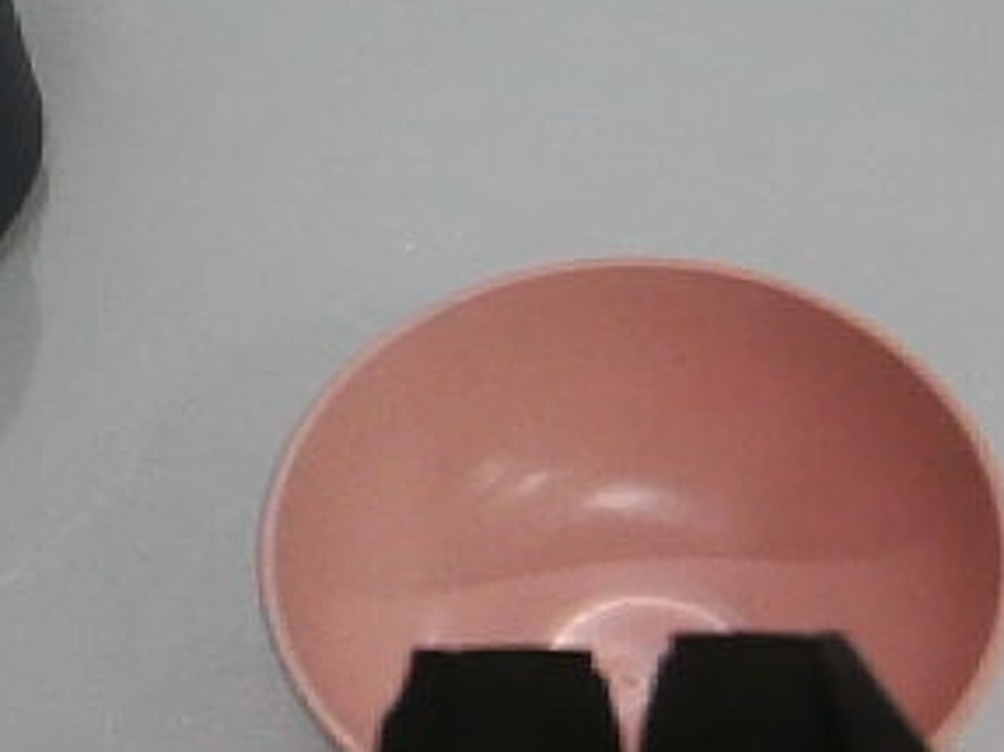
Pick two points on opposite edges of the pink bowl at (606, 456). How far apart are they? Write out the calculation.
Actual span ≈ 15.0 cm
Opposite edges: (265, 521), (1002, 489)
Span in the image = sqrt((1002 - 265)^2 + (521 - 489)^2) = 738 px
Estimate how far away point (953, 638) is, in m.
0.341
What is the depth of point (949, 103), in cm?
49.8
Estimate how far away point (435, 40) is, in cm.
52.3
